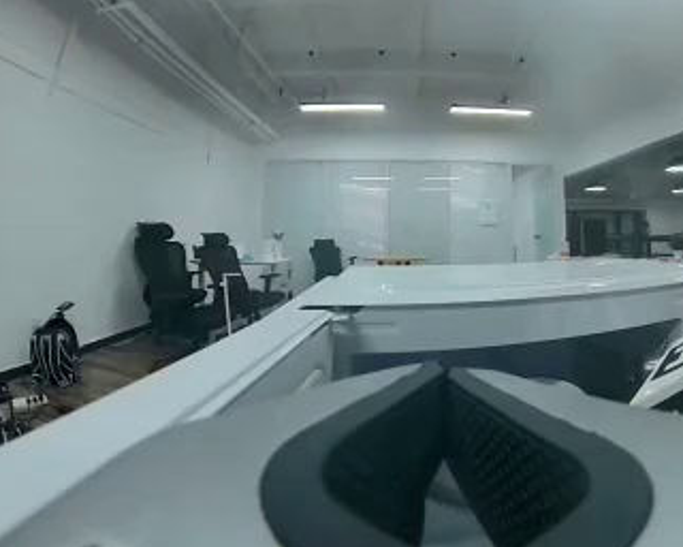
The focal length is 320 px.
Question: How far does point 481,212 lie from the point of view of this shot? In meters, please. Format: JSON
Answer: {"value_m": 5.32}

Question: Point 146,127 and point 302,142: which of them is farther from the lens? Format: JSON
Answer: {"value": "point 302,142"}

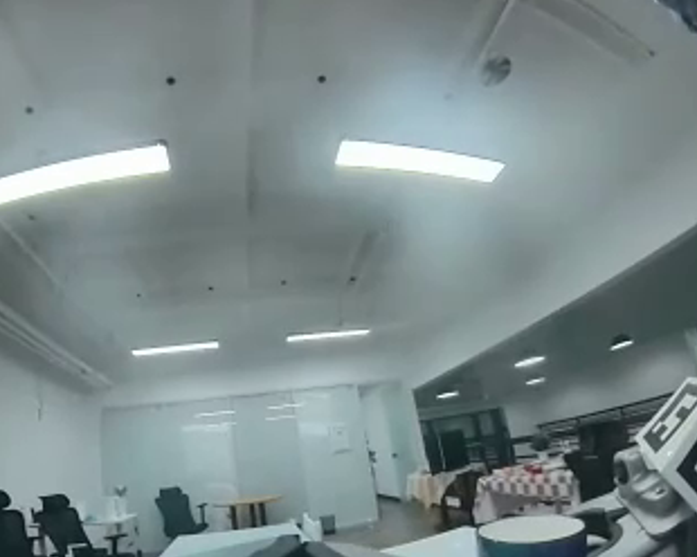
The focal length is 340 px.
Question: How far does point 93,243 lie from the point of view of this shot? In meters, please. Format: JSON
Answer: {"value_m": 3.44}

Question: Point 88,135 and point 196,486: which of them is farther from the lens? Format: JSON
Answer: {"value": "point 196,486"}

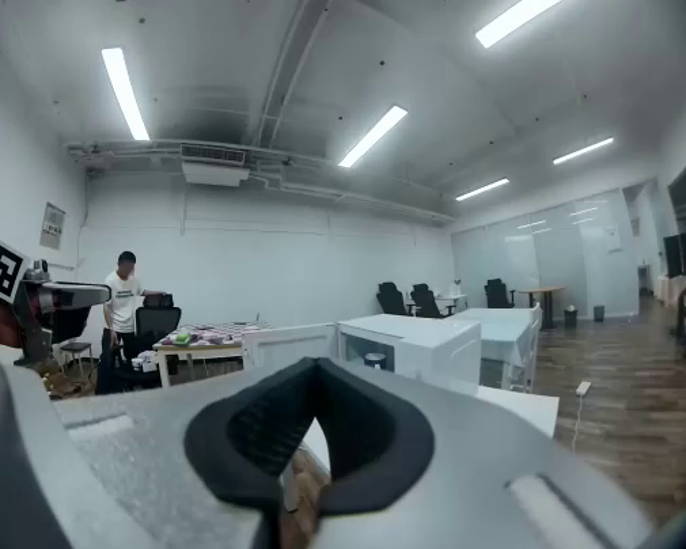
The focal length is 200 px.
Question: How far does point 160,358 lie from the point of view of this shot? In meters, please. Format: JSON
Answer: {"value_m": 1.15}

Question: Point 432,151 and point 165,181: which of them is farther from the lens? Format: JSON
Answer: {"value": "point 432,151"}

